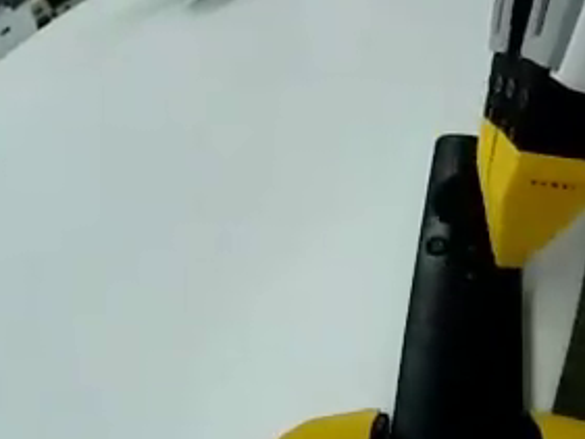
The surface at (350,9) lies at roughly 37.6 centimetres from the camera.
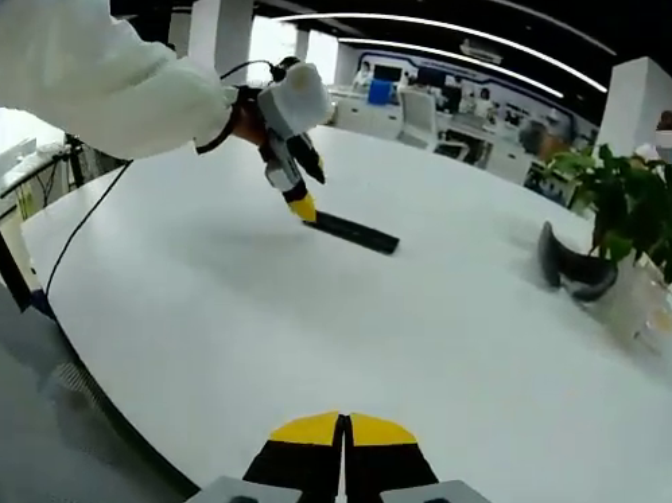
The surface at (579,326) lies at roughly 30.6 centimetres from the camera.
